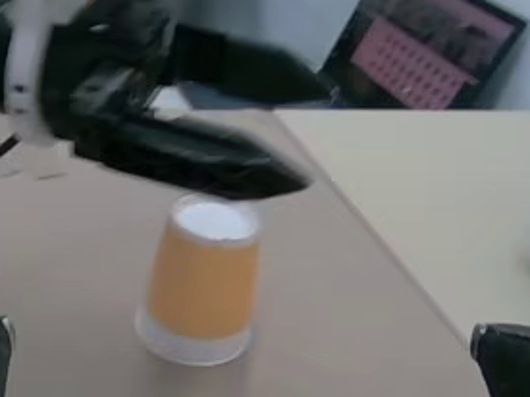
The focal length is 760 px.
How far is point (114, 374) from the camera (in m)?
0.433
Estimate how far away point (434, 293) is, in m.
0.564
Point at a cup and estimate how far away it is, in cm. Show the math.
Pixel: (193, 322)
Edges: (151, 276), (255, 286)
Size in pixels = √((255 - 151)² + (286 - 276)²) = 104 px
Actual size ≈ 6.1 cm
Distance = focal length × actual size / size in pixels = 760 × 6.1 / 104 = 44.6 cm
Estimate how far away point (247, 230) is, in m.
0.421
